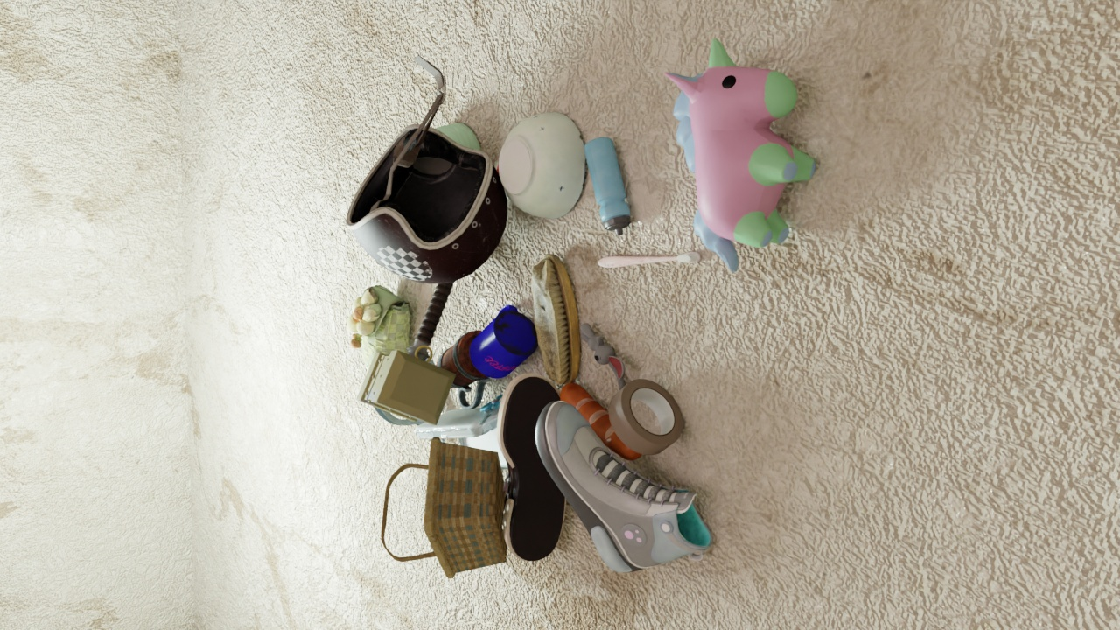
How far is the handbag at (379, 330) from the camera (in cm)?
155.7
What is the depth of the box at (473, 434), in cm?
134.5
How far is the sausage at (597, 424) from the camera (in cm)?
112.6
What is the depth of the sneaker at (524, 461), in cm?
123.5
